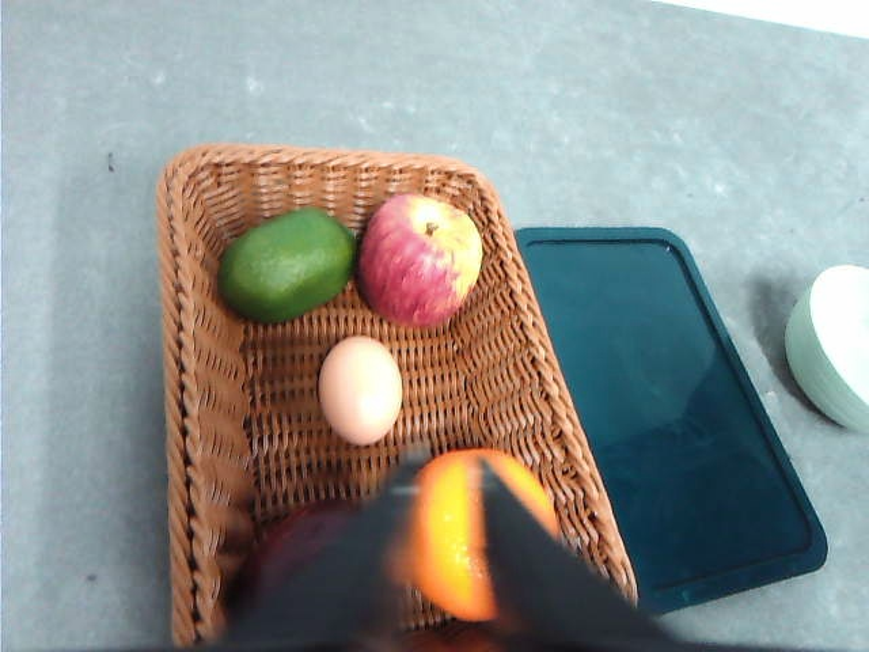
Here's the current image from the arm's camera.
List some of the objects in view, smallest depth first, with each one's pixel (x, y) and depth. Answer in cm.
- brown egg: [360, 381]; 31.8 cm
- brown wicker basket: [249, 443]; 32.4 cm
- green avocado: [289, 265]; 32.4 cm
- red apple: [420, 256]; 33.2 cm
- dark teal tray: [709, 503]; 40.1 cm
- light green bowl: [827, 330]; 52.1 cm

